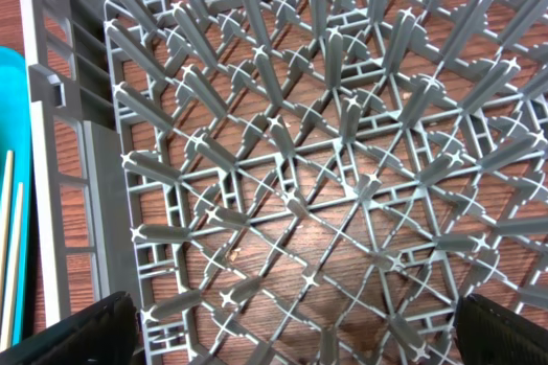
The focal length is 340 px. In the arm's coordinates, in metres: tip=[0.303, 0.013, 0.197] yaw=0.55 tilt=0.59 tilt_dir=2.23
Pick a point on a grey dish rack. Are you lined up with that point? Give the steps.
Grey dish rack: pixel (86, 99)
Going straight down, the gripper lands at: (312, 269)
Gap right in the picture ≈ -0.192 m
Gap up in the picture ≈ 0.138 m
Picture right, in the arm's axes = (cos(yaw), sin(yaw)) = (cos(0.55), sin(0.55)) = (0.853, 0.523)
Picture up, in the arm's axes = (-sin(yaw), cos(yaw)) = (-0.523, 0.853)
Move = gap right · picture right + gap up · picture up = -0.192 · (0.853, 0.523) + 0.138 · (-0.523, 0.853) = (-0.236, 0.017) m
Target = tip + move = (0.303, 0.013) + (-0.236, 0.017) = (0.067, 0.030) m
Length of the move = √((-0.236)² + 0.017²) = 0.237 m
Lined up (within 0.02 m)? 0.237 ≥ 0.02, so no
